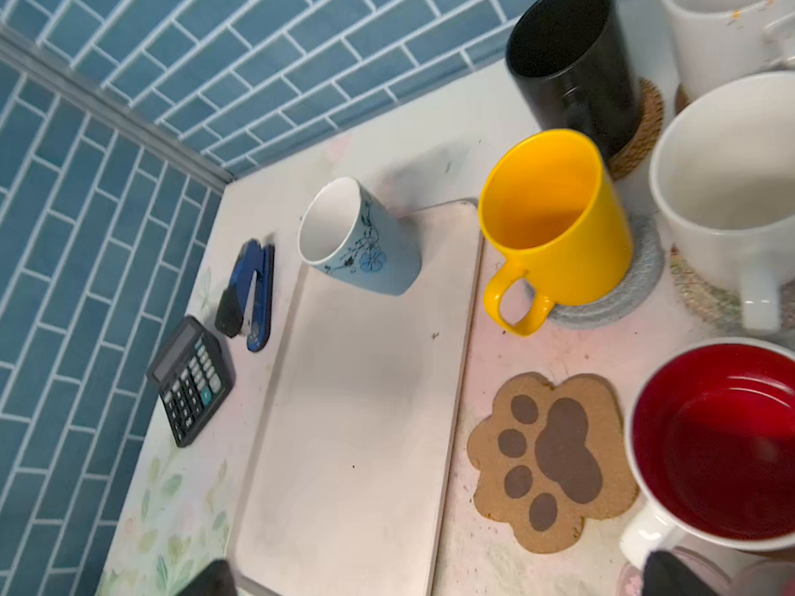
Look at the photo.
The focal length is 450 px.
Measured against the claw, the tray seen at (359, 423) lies left.
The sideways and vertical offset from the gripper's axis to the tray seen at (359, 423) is 7 cm left and 20 cm down.
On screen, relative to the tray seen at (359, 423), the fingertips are lower.
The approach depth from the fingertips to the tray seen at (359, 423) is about 29 cm.
